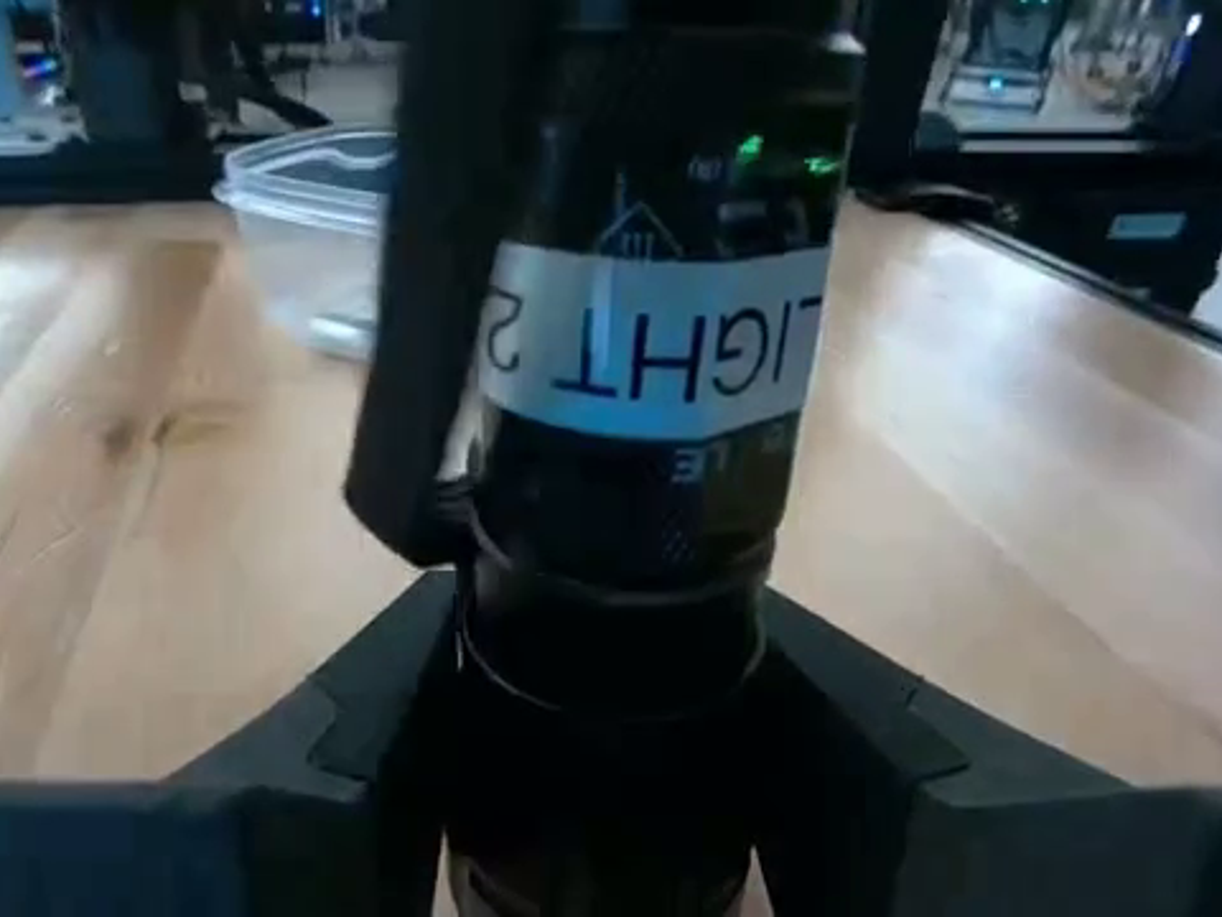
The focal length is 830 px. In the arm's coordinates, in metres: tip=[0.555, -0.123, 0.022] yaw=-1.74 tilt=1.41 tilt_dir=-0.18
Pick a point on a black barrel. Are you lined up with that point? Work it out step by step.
Black barrel: at (640, 459)
Spot straight below the gripper: (566, 783)
Error right in the picture ≈ 0.000 m
Error up in the picture ≈ -0.028 m, ignoring height (the point only appears above the landing spot because of the viewpoint)
Picture right, in the arm's axes = (cos(yaw), sin(yaw)) = (cos(-1.74), sin(-1.74)) = (-0.168, -0.986)
Picture up, in the arm's axes = (-sin(yaw), cos(yaw)) = (0.986, -0.168)
Move = error right × picture right + error up × picture up = 0.000 × (-0.168, -0.986) + (-0.028) × (0.986, -0.168) = (-0.028, 0.005) m
Goal = tip + move = (0.555, -0.123) + (-0.028, 0.005) = (0.527, -0.118) m
Distance to move = √((-0.028)² + 0.005²) = 0.028 m
Lined up (within 0.02 m)? 0.028 ≥ 0.02, so no
